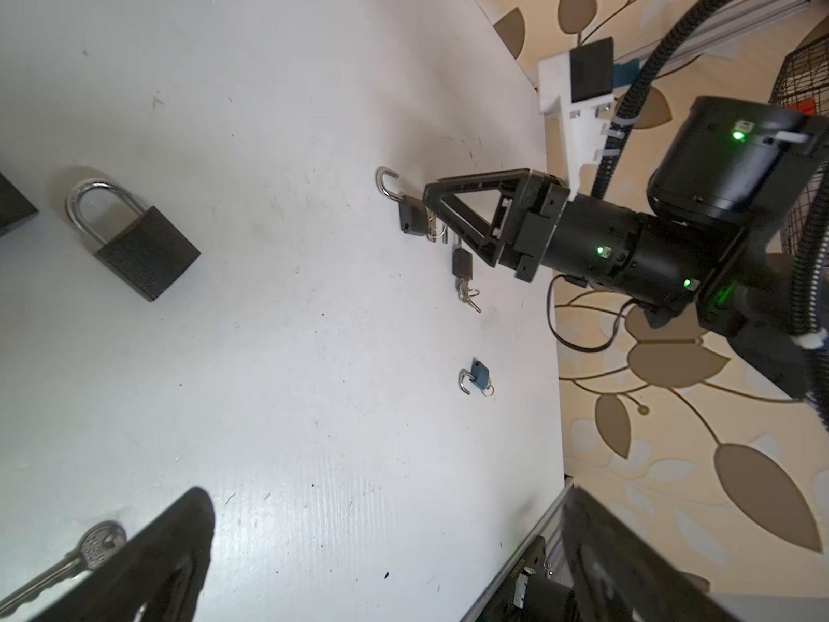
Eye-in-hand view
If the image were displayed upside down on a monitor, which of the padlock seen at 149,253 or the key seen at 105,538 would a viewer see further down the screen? The padlock.
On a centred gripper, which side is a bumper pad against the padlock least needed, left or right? Right.
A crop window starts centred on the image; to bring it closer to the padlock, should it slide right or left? Left.
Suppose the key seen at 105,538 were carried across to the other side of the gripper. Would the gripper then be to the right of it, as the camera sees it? No.
